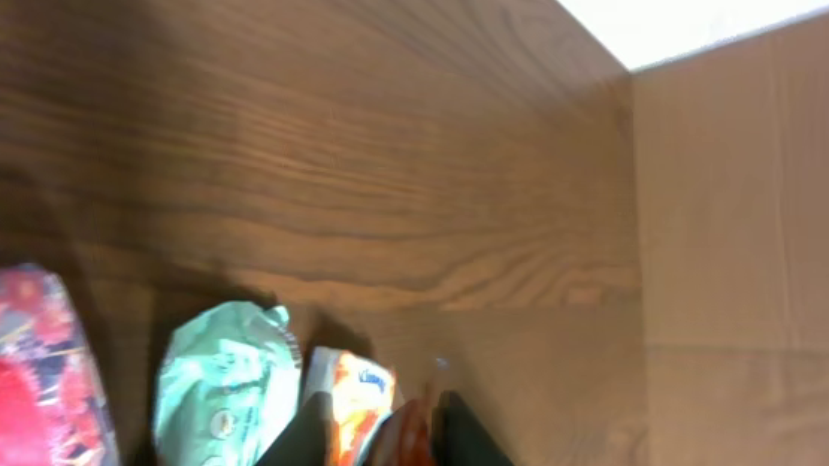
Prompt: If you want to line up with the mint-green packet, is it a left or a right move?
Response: left

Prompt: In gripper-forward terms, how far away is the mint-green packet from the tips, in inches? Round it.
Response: approx. 3 inches

